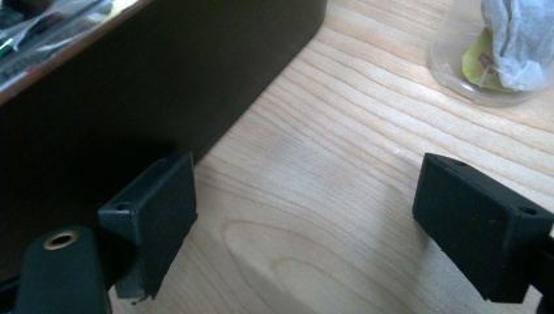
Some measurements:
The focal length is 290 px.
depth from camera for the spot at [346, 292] Looking through the camera, the spot at [346, 292] is about 3.5 inches away.
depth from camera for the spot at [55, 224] Looking through the camera, the spot at [55, 224] is about 2.6 inches away.
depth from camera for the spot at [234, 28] Looking through the camera, the spot at [234, 28] is about 3.4 inches away.
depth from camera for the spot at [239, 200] Looking through the camera, the spot at [239, 200] is about 4.0 inches away.
